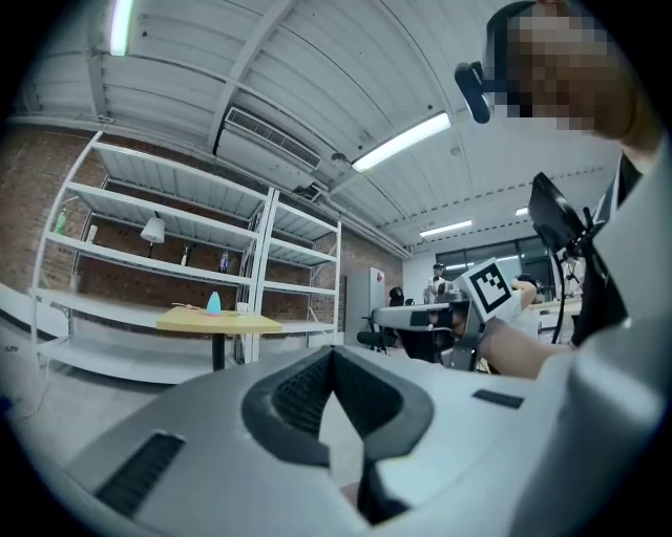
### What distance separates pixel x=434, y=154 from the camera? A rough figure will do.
175 centimeters

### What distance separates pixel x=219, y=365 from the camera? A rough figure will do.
75 centimeters

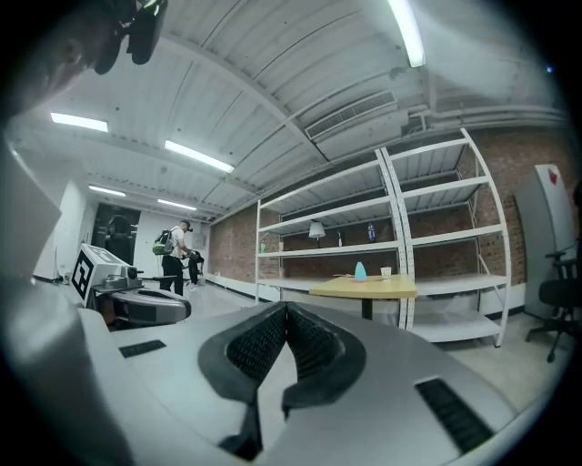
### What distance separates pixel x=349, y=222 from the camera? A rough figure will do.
186 centimeters

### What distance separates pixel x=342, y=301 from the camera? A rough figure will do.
179 centimeters

